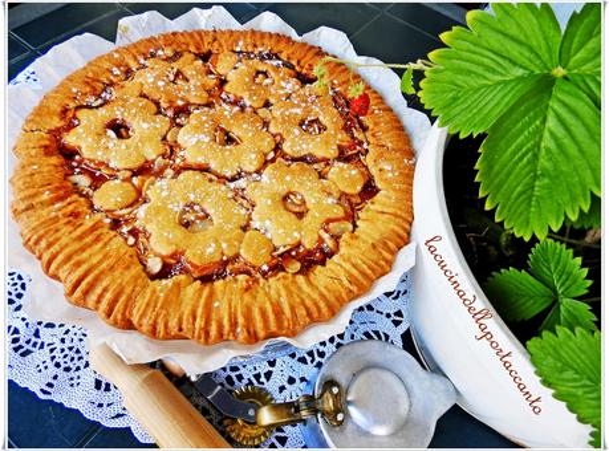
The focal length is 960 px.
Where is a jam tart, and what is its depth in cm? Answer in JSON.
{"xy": [214, 186], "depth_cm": 65.5}
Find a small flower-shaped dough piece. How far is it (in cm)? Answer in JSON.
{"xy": [195, 238], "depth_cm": 62.7}
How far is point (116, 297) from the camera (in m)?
0.599
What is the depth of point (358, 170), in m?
0.678
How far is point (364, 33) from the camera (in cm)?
85.0
